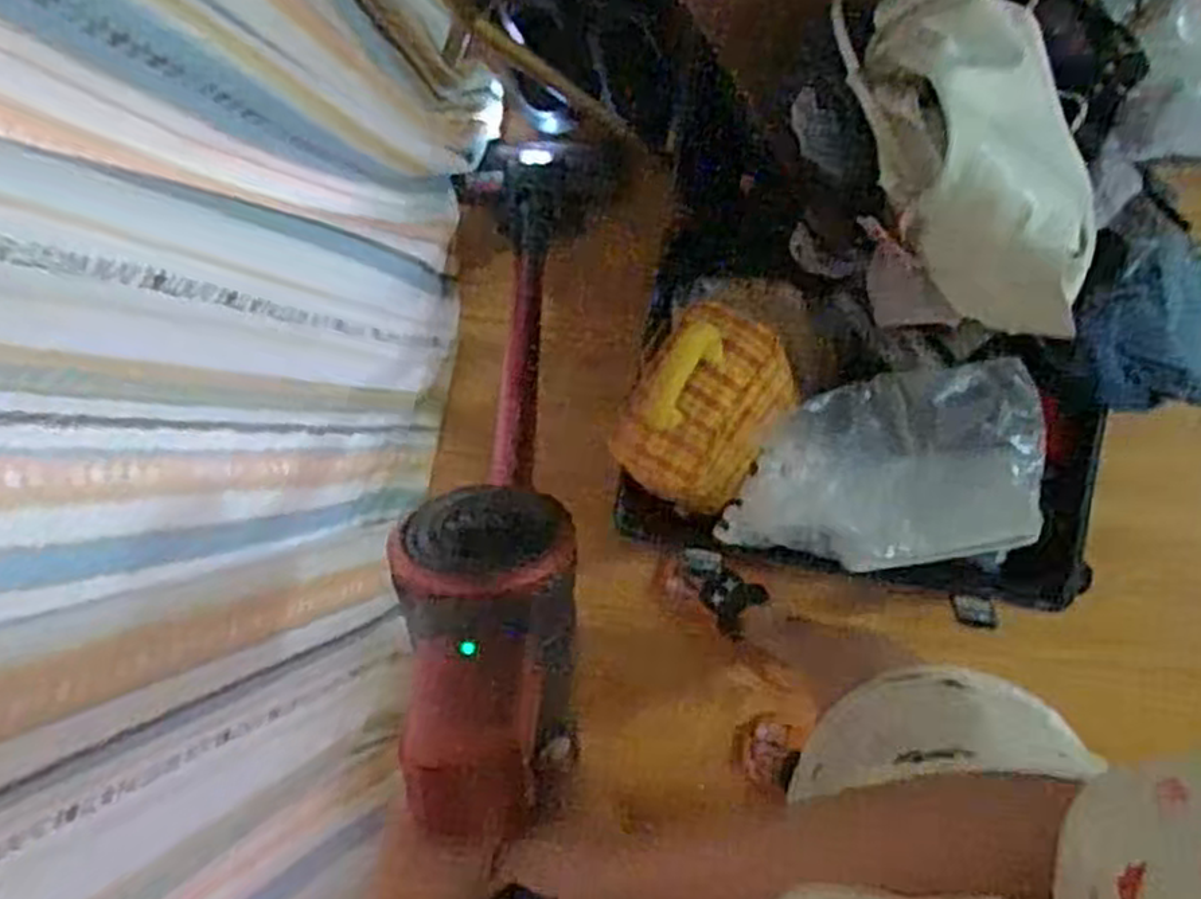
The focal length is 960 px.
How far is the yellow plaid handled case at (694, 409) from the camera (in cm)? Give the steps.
Edges: (763, 322), (649, 493)
True size ≈ 24.3 cm
Size in the image = sqrt((763 - 649)^2 + (493 - 322)^2) = 206 px
Distance = focal length * true size / size in the image = 960 * 24.3 / 206 = 113.2 cm
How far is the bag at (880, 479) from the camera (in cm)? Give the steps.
Edges: (722, 513), (1044, 471)
True size ≈ 37.4 cm
Size in the image = sqrt((1044 - 722)^2 + (513 - 471)^2) = 325 px
Distance = focal length * true size / size in the image = 960 * 37.4 / 325 = 110.5 cm
